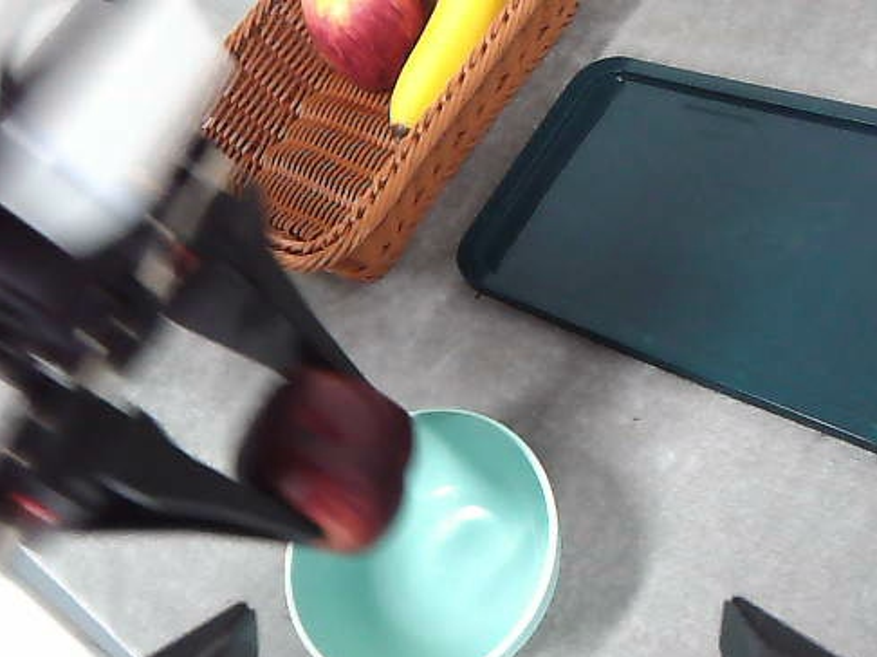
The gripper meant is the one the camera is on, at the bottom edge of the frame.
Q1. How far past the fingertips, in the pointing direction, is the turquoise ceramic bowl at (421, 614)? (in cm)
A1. Close to 21.5 cm.

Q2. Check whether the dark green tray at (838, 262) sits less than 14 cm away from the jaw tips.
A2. No.

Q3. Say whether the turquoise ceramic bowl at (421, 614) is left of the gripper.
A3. Yes.

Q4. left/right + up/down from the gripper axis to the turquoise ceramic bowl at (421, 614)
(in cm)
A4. Move the gripper 3.2 cm left and 14.3 cm down.

